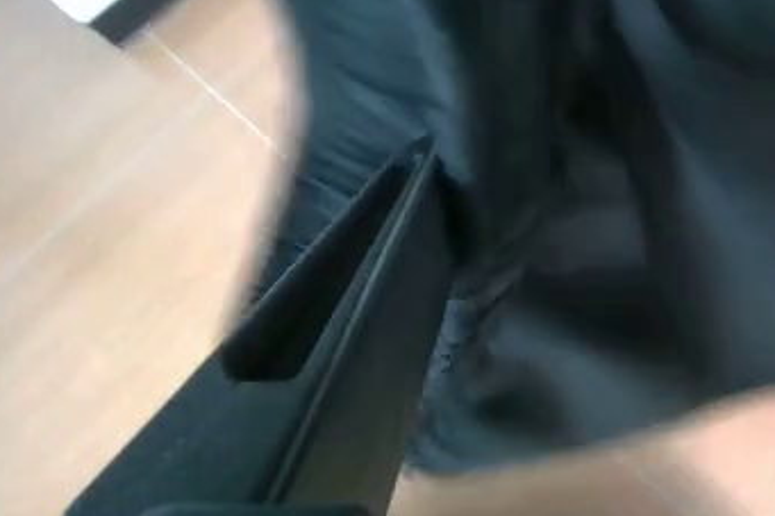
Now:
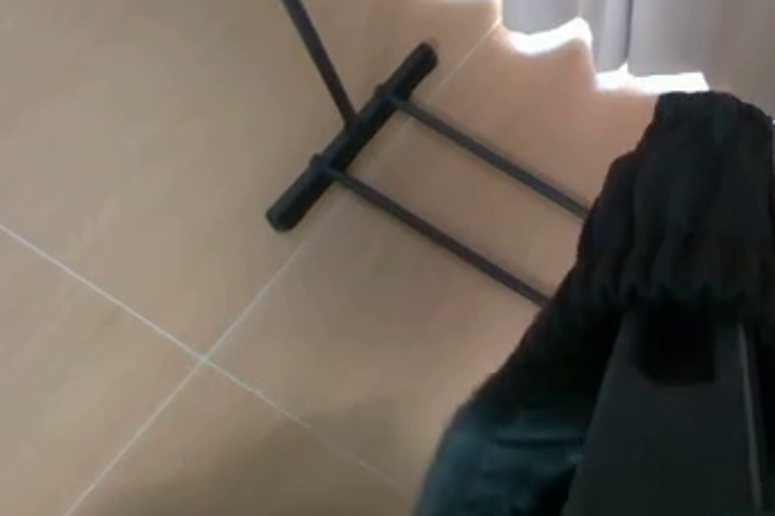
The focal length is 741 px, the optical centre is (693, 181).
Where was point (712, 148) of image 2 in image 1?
on the gripper
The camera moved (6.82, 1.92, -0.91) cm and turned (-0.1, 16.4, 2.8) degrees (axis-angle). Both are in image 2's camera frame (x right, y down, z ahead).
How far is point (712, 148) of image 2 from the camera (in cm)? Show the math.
Match in image 1: it moves with the camera, so can't triangulate
Depth by eye ~ 10.2 cm
